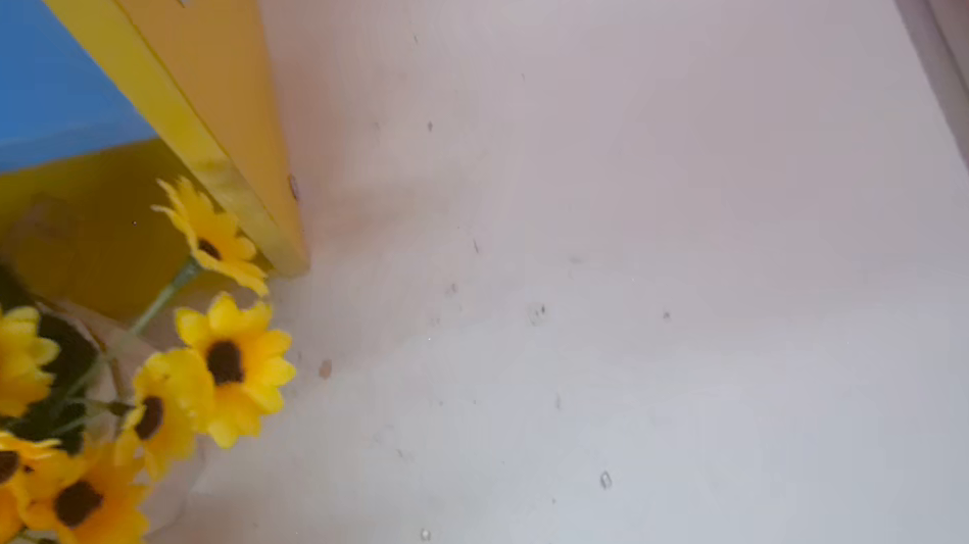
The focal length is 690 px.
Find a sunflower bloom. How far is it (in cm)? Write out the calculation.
Position in the image: (242, 351)
Edges: (223, 295), (260, 427)
Span in pixels = √((260 − 223)² + (427 − 295)²) = 137 px
Actual span ≈ 3.6 cm
Depth = focal length × actual span / span in pixels = 690 × 3.6 / 137 = 18.1 cm
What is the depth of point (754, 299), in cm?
31.8
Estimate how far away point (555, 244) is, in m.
0.319
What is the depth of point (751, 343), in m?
0.313
